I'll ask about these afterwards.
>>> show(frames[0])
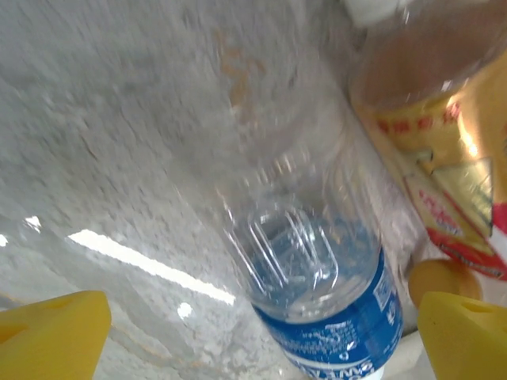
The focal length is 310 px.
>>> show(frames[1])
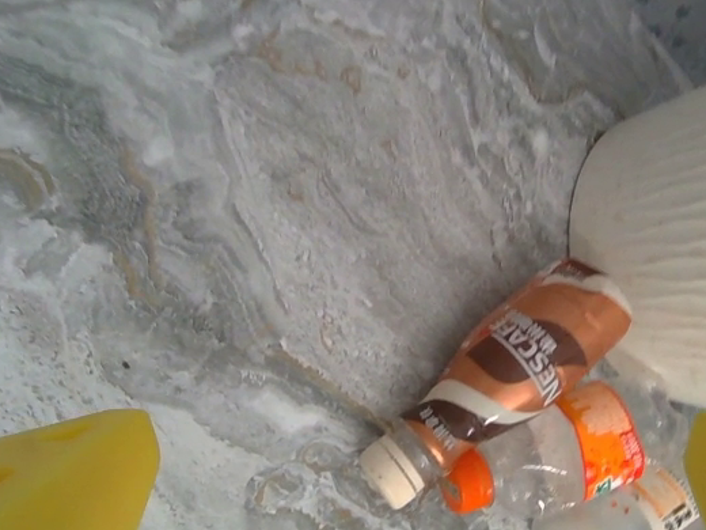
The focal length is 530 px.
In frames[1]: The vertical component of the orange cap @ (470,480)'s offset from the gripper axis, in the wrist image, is 0.16 m down.
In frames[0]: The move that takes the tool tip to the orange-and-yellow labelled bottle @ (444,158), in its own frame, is 0.07 m right, 0.03 m up and 0.05 m forward.
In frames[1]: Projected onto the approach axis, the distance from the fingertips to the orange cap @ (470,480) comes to 0.12 m.
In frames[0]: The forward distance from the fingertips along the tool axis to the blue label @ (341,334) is 0.02 m.
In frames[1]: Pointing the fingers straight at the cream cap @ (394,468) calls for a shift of 0.01 m left and 0.13 m down.
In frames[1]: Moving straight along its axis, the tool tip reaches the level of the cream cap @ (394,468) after 0.11 m.
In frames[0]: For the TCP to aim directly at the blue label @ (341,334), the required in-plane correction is 0.03 m right and 0.03 m down.
